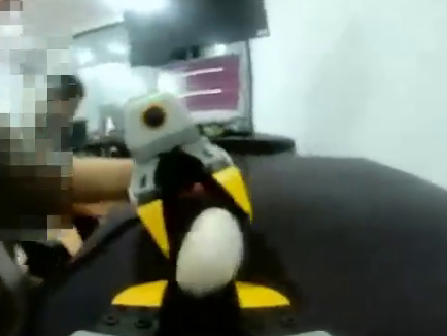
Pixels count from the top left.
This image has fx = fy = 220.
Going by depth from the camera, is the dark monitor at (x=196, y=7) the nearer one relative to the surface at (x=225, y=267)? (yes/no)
No.

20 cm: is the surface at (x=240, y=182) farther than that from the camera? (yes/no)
No.

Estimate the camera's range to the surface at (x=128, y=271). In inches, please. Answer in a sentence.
The z-distance from the camera to the surface at (x=128, y=271) is 5.4 in.

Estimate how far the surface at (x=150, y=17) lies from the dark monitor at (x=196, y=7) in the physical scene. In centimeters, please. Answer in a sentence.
In the real scene, the dark monitor at (x=196, y=7) and the surface at (x=150, y=17) are separated by 24.8 cm, point to point.

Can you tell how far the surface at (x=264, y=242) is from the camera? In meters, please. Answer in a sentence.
The camera sees the surface at (x=264, y=242) at a depth of 0.185 m.

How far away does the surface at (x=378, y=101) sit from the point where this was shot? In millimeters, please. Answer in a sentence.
The surface at (x=378, y=101) lies at roughly 580 mm from the camera.

